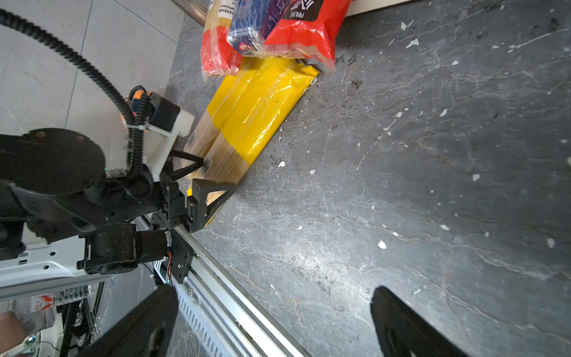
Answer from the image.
[request] Can you see whether the surface at [320, 343] or the surface at [439, 253] is farther from the camera?
[reply] the surface at [320, 343]
[request] Give the depth of the surface at [276, 260] relative to the camera.
[reply] about 0.287 meters
[request] I'm trying to figure out if the surface at [38, 314] or the surface at [125, 279] is closer to the camera. Which?
[reply] the surface at [125, 279]
[request] What is the distance between the camera and the surface at [109, 183]?
[reply] about 0.215 meters
